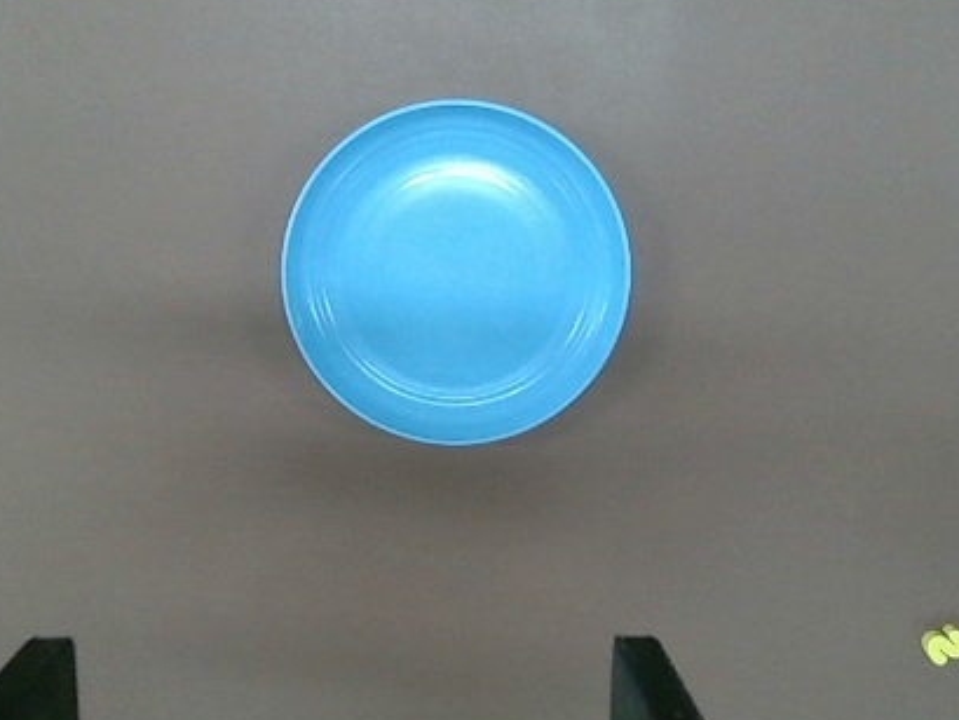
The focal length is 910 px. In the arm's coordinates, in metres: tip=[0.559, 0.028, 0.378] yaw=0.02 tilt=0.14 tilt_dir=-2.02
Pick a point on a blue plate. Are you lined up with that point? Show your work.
Blue plate: at (456, 273)
Going straight down, the gripper lands at: (426, 281)
Offset right in the image ≈ 0.017 m
Offset up in the image ≈ 0.004 m
Image right, in the arm's axes = (cos(yaw), sin(yaw)) = (cos(0.02), sin(0.02)) = (1.000, 0.020)
Image up, in the arm's axes = (-sin(yaw), cos(yaw)) = (-0.020, 1.000)
Move = offset right × image right + offset up × image up = 0.017 × (1.000, 0.020) + 0.004 × (-0.020, 1.000) = (0.017, 0.004) m
Target = tip + move = (0.559, 0.028) + (0.017, 0.004) = (0.576, 0.032) m
Distance to move = √(0.017² + 0.004²) = 0.017 m
Lined up (within 0.02 m)? 0.017 < 0.02, so yes
